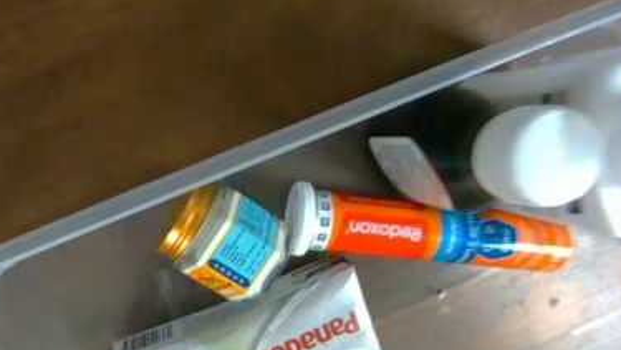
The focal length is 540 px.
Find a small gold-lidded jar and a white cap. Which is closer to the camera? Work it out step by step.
Small gold-lidded jar: pixel (226, 234), depth: about 22.9 cm
White cap: pixel (539, 143), depth: about 15.5 cm
Comparison: 15.5 < 22.9
Answer: white cap
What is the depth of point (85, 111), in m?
0.249
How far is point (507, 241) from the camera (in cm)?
25.3
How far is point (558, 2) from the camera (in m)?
0.262
